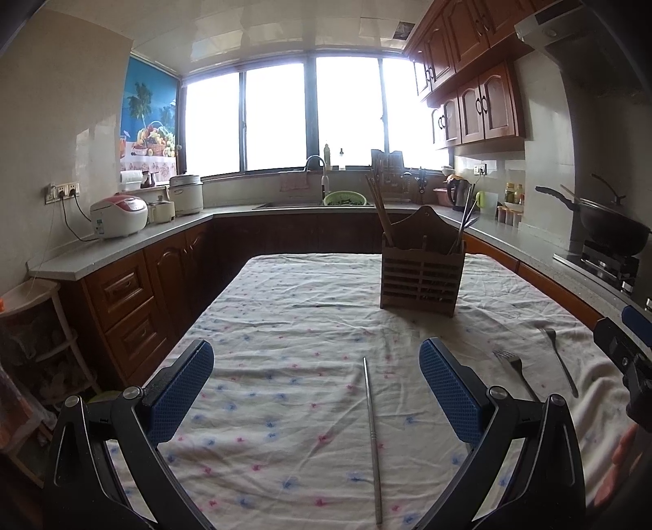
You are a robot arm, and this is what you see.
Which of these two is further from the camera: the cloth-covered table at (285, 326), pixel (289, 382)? The cloth-covered table at (285, 326) sits farther back.
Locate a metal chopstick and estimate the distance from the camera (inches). (372, 432), 8.2 in
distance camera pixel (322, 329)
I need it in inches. About 15.6 in.
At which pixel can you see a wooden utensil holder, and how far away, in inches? (419, 277), 16.2 in
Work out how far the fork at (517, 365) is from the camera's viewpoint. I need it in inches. Depth: 9.5 in.
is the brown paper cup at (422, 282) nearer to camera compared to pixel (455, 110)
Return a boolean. This photo doesn't show any brown paper cup.
